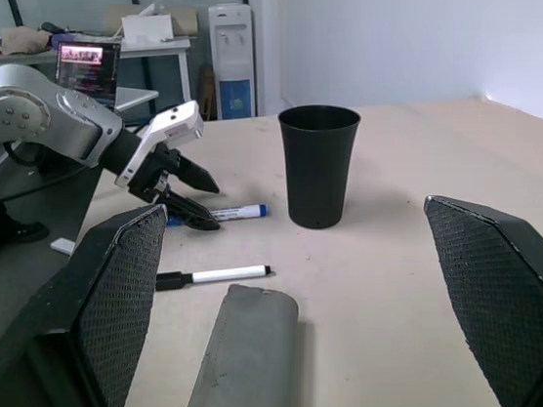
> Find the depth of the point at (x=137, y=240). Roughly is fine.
About 8 cm
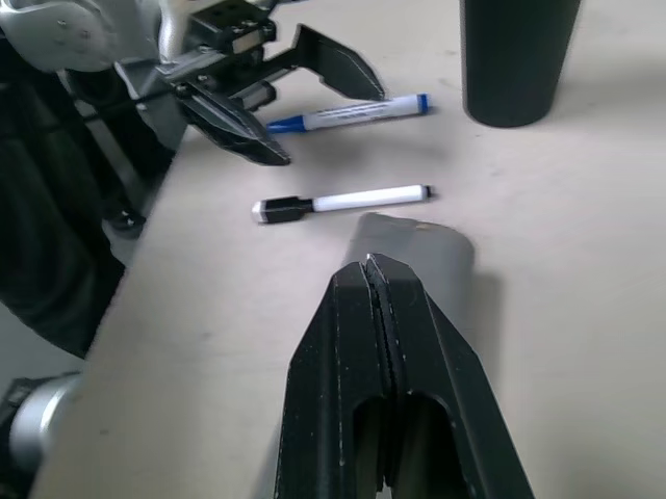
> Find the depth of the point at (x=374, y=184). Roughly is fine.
About 26 cm
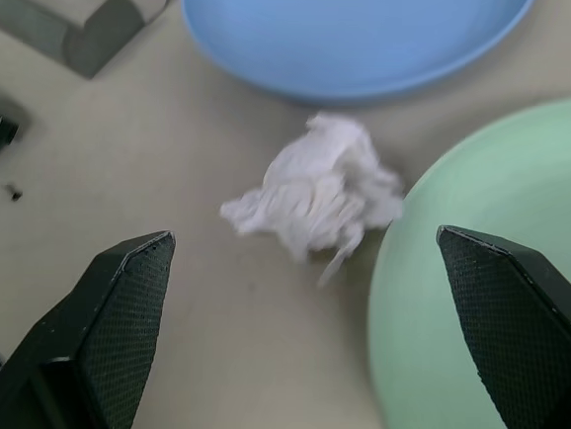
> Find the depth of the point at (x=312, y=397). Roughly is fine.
About 15 cm
